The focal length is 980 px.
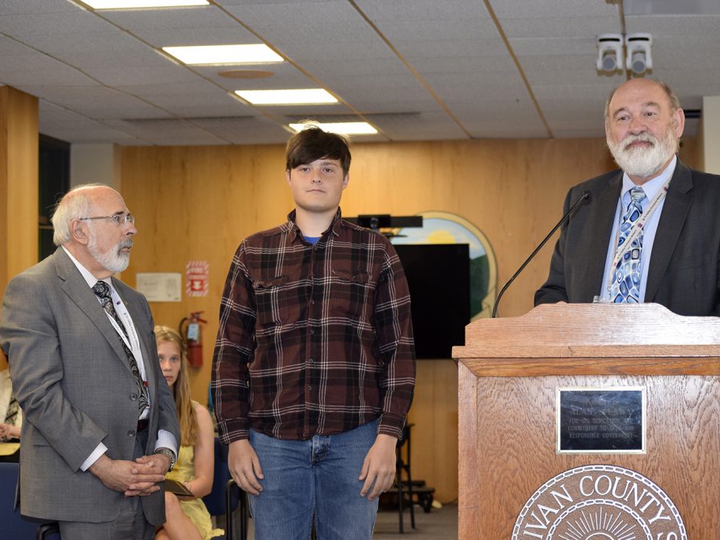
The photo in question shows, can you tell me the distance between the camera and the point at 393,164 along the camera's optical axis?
8.43 meters

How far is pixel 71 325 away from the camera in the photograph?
2.71m

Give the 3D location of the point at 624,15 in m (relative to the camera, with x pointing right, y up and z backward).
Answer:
(1.29, 1.24, -4.78)

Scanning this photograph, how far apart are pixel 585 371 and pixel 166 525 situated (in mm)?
2404

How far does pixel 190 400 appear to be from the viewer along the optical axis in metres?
4.18

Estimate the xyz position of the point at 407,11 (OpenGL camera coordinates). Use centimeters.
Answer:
(23, 124, -470)

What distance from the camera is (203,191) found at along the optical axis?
8.76 metres

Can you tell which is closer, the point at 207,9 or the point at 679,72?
the point at 207,9

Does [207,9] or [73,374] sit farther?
[207,9]

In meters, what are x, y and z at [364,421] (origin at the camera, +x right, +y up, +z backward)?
(0.01, -0.38, -2.49)

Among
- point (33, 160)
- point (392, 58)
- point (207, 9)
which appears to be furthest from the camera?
point (33, 160)

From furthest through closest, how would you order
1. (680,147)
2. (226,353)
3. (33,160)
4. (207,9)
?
(680,147), (33,160), (207,9), (226,353)

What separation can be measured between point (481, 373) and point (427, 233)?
654 cm

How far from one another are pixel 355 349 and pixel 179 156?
6.58m

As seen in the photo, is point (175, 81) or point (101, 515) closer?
point (101, 515)

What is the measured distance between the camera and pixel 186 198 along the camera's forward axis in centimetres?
878

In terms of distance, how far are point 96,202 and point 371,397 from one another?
1069mm

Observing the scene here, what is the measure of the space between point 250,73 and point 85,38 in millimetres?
1131

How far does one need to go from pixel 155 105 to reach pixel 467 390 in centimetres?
565

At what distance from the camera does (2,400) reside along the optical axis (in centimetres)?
589

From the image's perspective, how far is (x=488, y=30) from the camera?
5028 mm

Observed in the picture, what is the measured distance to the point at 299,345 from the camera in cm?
250

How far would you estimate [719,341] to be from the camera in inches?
66.3
